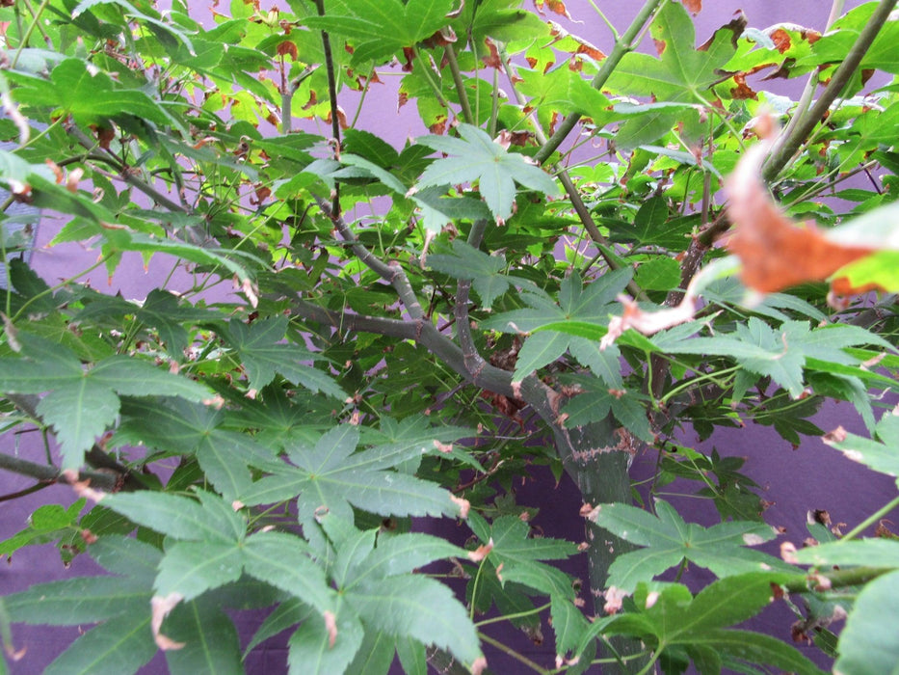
depth of the palmate leaf near (x=221, y=548) - 197 millimeters.
depth at the leaf stem near (x=459, y=85) - 304 millimeters.
pixel (x=614, y=488)–the palmate leaf near (x=221, y=548) distance - 184 millimeters.
the green maple leaf near (x=350, y=480) distance from lens - 245 millimeters.
sensor-to-pixel (x=224, y=471) distance - 242 millimeters.
the twig near (x=54, y=472) camera distance - 237 millimeters.
distance the twig near (x=54, y=472) to the leaf stem near (x=459, y=85) - 219 millimeters.
